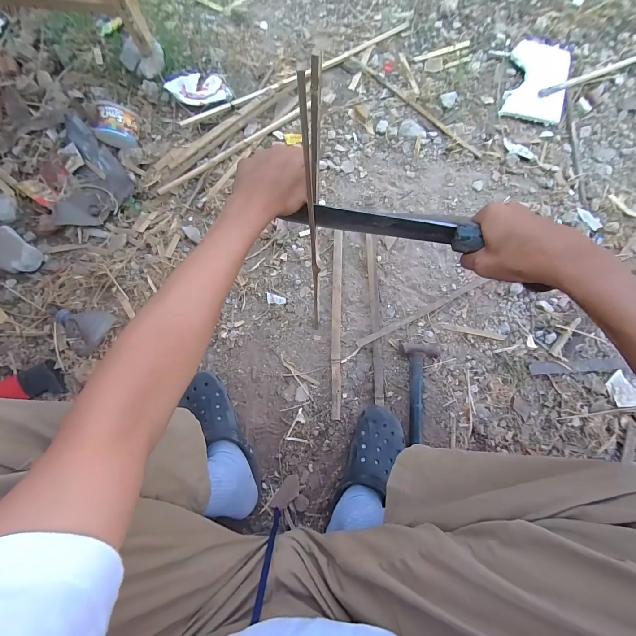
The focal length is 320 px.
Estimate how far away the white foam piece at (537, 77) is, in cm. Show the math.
Edge pixels: (544, 42), (528, 121)
True size ~ 22.3 cm
Size in pixels = sqrt((544 - 528)**2 + (121 - 42)**2) = 81 px
Depth = focal length * true size / size in pixels = 320 * 22.3 / 81 = 88.1 cm
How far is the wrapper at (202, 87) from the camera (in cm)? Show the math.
Edge pixels: (167, 91), (228, 86)
True size ~ 16.5 cm
Size in pixels = sqrt((228 - 167)**2 + (91 - 86)**2) = 61 px
Depth = focal length * true size / size in pixels = 320 * 16.5 / 61 = 86.6 cm
